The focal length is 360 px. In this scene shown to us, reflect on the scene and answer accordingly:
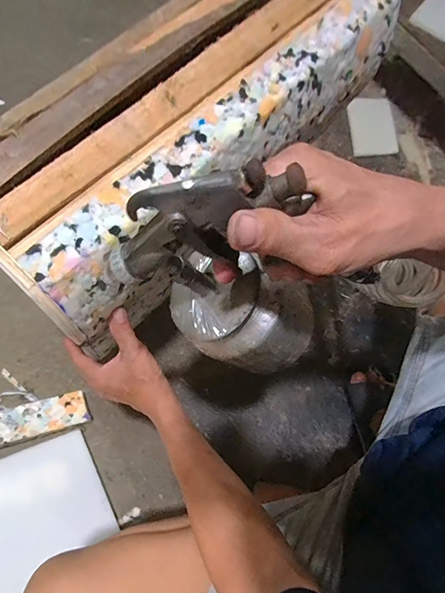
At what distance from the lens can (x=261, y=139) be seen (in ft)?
1.37

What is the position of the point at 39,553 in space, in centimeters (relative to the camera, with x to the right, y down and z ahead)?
(-29.3, 41.4, 49.3)

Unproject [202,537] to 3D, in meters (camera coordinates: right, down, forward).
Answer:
(-0.018, 0.226, 0.296)

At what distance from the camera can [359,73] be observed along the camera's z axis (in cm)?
51.5

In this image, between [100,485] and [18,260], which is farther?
[100,485]

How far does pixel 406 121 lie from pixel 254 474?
0.97 meters

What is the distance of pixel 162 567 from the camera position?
0.29 metres

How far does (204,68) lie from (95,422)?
0.58 m

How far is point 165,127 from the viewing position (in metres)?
0.37

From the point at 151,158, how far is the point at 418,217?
0.23 m

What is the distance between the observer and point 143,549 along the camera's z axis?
0.30 meters

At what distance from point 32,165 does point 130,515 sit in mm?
554

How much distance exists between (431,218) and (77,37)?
1.20 meters

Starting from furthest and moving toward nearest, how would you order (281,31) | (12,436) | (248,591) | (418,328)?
(12,436) > (418,328) > (281,31) > (248,591)

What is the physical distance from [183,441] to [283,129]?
35.2 cm

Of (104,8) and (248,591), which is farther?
(104,8)

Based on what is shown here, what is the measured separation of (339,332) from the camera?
2.616 feet

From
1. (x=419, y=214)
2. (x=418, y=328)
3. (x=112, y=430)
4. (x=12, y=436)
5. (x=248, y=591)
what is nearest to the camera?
(x=419, y=214)

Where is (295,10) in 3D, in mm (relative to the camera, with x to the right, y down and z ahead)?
(75, -286, 456)

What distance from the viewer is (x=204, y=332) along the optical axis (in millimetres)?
291

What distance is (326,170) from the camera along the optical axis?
212 millimetres

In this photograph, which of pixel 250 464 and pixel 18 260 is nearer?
pixel 18 260

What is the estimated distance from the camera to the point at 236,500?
0.32 meters
